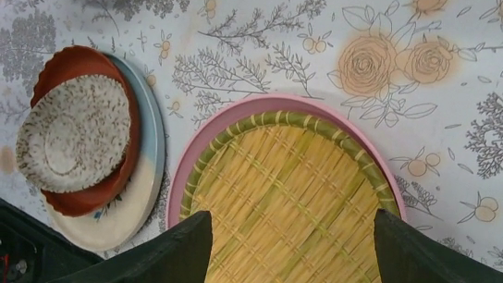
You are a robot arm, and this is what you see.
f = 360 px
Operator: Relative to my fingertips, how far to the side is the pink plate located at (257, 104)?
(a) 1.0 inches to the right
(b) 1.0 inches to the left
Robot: (b)
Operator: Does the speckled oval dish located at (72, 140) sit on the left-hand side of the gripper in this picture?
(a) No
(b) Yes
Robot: (b)
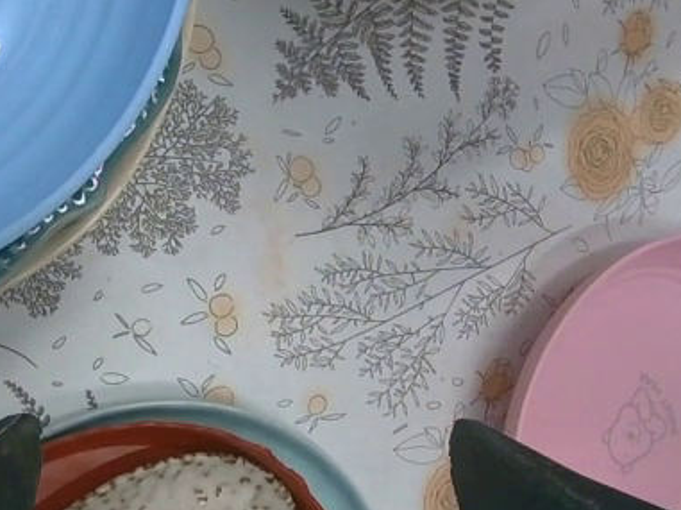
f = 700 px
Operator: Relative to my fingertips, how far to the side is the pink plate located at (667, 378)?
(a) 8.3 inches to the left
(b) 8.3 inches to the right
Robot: (b)
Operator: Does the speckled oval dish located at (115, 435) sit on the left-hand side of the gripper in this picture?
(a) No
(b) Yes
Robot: (b)
